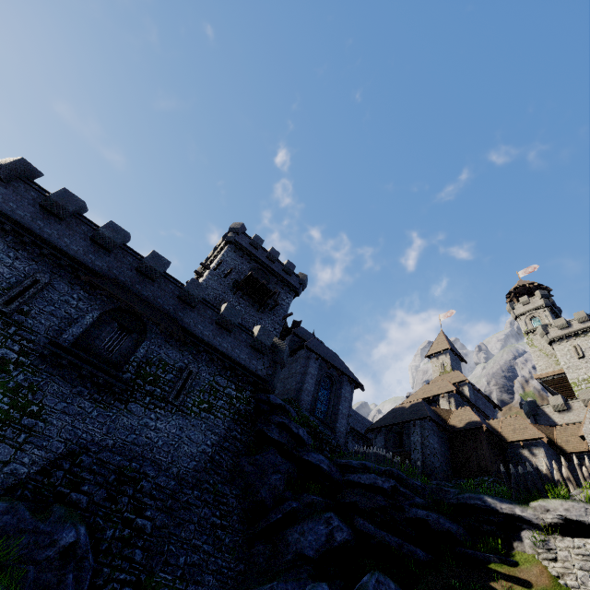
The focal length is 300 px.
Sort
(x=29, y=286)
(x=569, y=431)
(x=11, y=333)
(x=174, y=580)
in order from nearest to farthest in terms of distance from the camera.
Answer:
(x=174, y=580) < (x=11, y=333) < (x=29, y=286) < (x=569, y=431)

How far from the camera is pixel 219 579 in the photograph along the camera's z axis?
1366 centimetres

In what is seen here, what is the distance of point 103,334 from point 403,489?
19019mm

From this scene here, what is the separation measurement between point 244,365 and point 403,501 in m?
12.2

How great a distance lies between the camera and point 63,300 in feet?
51.8

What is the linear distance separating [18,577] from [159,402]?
8008 mm

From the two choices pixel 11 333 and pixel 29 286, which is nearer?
pixel 11 333

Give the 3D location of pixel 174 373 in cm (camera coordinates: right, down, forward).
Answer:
(-716, 469, 1756)

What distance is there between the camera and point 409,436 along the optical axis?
85.8 feet

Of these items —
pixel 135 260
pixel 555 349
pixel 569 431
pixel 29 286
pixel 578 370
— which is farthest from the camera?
pixel 555 349

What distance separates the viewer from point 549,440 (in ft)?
76.5

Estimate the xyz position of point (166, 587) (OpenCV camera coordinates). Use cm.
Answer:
(-543, 1236, 1245)

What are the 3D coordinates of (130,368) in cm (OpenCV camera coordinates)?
(-896, 399, 1606)

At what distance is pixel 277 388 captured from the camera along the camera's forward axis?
80.6 ft

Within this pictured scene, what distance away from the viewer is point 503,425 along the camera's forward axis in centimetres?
2723

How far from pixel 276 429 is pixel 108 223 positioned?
54.4 ft

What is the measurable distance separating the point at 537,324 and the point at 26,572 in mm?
67946

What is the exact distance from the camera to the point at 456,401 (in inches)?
1246

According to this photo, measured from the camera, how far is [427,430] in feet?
82.8

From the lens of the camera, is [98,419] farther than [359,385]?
No

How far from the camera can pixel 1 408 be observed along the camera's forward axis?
12.5 meters

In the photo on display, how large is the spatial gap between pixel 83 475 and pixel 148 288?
10.1m

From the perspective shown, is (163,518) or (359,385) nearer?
(163,518)
